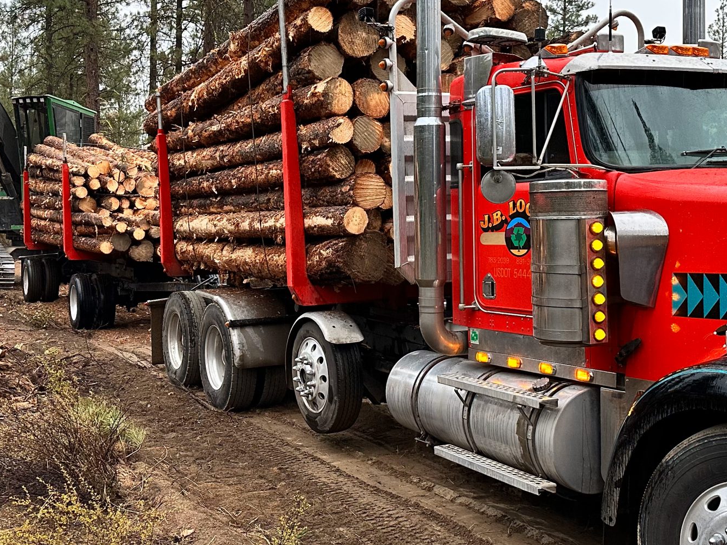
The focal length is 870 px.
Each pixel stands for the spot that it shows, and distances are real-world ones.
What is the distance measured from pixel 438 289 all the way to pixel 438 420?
0.86 meters

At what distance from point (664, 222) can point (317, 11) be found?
12.2 ft

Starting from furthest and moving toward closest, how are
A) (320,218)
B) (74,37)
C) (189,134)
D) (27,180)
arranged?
1. (74,37)
2. (27,180)
3. (189,134)
4. (320,218)

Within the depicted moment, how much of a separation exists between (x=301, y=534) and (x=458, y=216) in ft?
7.26

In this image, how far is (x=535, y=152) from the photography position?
493cm

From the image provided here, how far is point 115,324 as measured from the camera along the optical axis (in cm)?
1532

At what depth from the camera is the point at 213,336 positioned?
28.7 feet

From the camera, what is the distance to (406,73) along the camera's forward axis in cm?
734

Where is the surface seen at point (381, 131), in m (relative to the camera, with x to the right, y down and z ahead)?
(0.15, -1.15, 7.03)

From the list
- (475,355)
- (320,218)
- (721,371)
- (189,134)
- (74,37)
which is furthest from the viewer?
(74,37)

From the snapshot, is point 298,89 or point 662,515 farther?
point 298,89

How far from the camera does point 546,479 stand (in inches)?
189

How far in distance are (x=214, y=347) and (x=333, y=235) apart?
7.85 ft

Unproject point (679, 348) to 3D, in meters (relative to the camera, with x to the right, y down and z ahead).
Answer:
(1.52, 0.36, 4.22)

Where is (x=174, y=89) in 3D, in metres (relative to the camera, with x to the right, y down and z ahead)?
(-2.35, -2.28, 10.73)

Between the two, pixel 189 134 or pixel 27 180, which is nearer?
pixel 189 134

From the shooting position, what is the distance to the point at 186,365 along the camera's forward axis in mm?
9506

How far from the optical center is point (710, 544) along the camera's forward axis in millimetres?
3515

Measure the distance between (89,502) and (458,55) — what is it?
4.49m

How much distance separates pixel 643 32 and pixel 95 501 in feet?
14.7

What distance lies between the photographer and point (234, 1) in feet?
67.0

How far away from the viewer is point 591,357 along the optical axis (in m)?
4.63

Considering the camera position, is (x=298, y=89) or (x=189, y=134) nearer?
(x=298, y=89)
